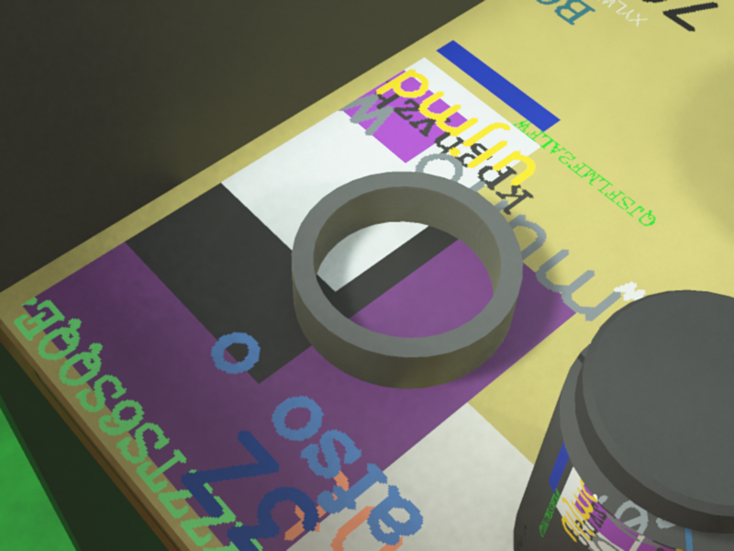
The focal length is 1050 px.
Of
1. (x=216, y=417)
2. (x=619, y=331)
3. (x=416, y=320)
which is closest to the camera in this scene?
(x=619, y=331)

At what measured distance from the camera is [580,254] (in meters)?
0.455

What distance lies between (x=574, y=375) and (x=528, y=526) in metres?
0.069

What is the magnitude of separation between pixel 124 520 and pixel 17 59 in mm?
367

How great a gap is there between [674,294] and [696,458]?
2.02 inches

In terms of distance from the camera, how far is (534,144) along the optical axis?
0.493 metres

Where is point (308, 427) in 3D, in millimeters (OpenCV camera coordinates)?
(-22, 58, 403)

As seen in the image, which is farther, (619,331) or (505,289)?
(505,289)

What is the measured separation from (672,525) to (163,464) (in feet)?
0.643

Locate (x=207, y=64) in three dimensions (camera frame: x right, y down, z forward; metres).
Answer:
(-0.066, -0.087, 0.434)

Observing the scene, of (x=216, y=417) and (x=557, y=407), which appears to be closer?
(x=557, y=407)

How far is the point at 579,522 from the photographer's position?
0.979 feet

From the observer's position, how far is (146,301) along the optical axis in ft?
1.426

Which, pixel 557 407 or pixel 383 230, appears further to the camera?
pixel 383 230

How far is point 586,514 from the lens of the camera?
292 millimetres

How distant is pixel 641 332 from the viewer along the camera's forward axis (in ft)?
0.951

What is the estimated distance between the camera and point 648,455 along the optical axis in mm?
268

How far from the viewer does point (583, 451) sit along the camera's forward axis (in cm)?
28.7

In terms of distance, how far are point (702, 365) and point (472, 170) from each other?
0.215 meters

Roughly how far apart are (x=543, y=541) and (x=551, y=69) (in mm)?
272

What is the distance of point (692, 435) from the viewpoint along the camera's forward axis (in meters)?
0.272

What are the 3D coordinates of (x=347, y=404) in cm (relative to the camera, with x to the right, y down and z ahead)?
(-0.8, 5.0, 40.9)

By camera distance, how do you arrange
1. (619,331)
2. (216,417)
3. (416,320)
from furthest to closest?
(416,320), (216,417), (619,331)
